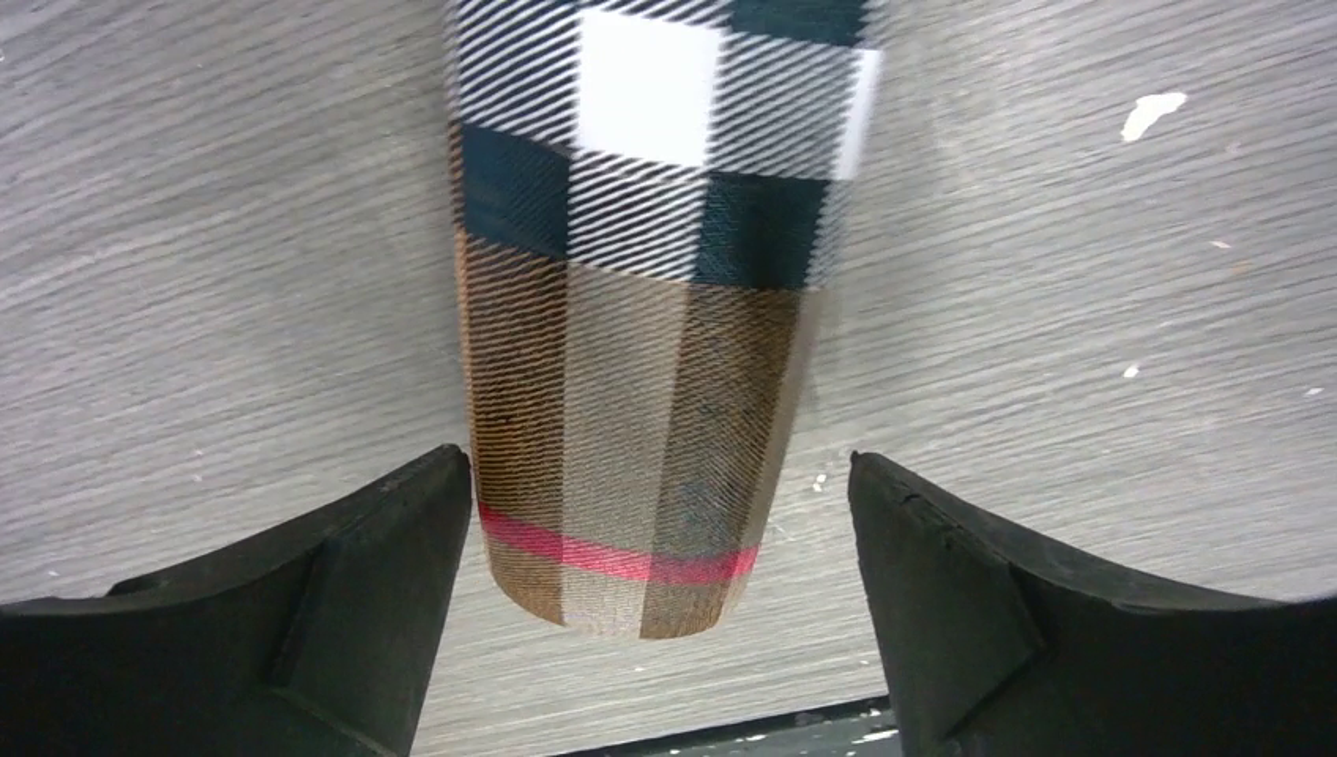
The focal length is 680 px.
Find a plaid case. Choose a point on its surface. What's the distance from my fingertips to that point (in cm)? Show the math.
Where the fingertips would meet: at (656, 464), depth ≈ 14.9 cm
Plaid case: at (661, 117), depth ≈ 8.8 cm
Forward = object depth − fingertip depth = 8.8 − 14.9 = -6.1 cm
Right of the fingertips ≈ 0.2 cm
Down from the fingertips ≈ -5.2 cm
Distance = √(forward² + right² + down²) = √((-6.1)² + 0.2² + (-5.2)²) = 8.0 cm
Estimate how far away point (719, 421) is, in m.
0.12
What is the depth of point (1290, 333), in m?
0.16
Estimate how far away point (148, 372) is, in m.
0.15
